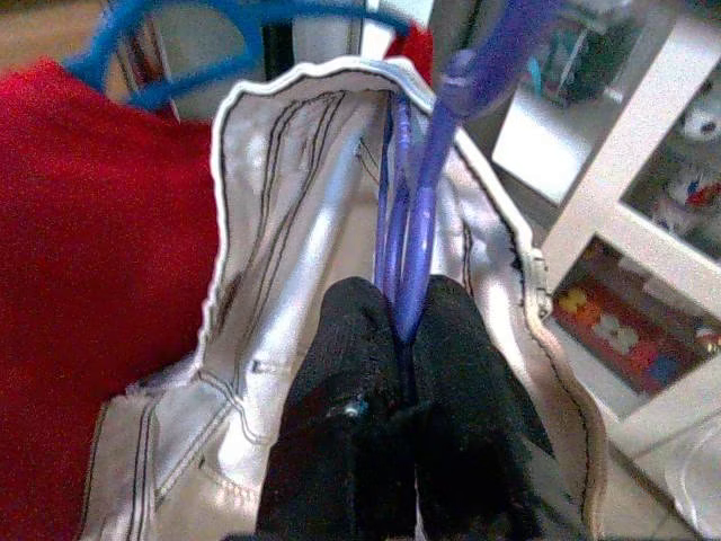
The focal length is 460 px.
For this photo, is pixel [708, 397] or pixel [175, 244] closer to the camera?
=> pixel [175, 244]
Compare pixel [24, 214] with pixel [73, 364]: which one is closer to the camera?
=> pixel [24, 214]
Pixel [159, 424] is less than 200 mm from camera, true?
=> nope
How much distance separates the camera from pixel [643, 429]?
=> about 831 mm
Has pixel [20, 272] got more than 300 mm of space between it and the camera?
=> nope
